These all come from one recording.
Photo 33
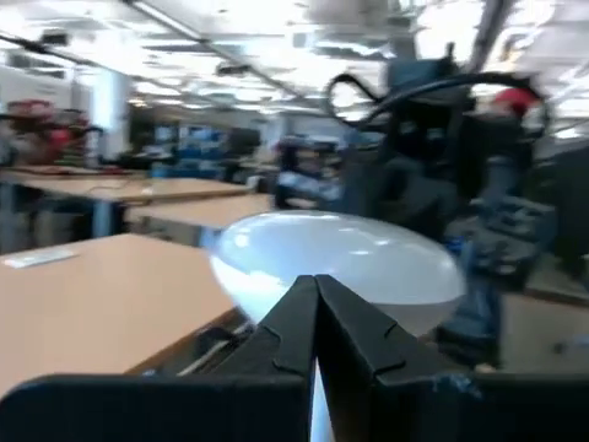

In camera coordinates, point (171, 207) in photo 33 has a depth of 2.65 m.
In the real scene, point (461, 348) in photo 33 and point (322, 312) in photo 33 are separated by 0.62 m, point to point.
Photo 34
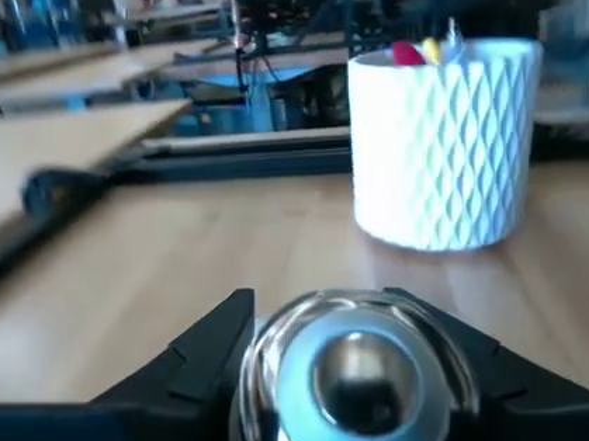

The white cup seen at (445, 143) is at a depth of 0.28 m.
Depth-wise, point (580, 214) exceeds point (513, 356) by 0.26 m.
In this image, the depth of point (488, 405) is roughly 0.06 m.
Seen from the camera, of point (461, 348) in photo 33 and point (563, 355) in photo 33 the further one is point (563, 355) in photo 33.
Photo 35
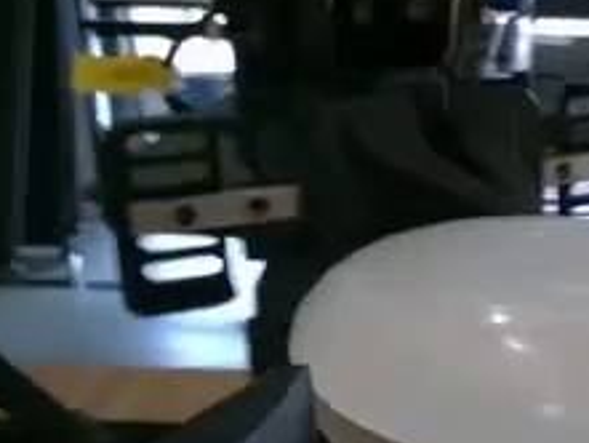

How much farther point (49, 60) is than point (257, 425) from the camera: 2.80 m.
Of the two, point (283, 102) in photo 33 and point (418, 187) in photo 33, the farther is point (283, 102) in photo 33.
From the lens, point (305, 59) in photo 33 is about 5.50 m away.
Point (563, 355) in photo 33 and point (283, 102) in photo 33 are 4.44 m apart.
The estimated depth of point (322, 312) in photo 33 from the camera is 0.09 m.
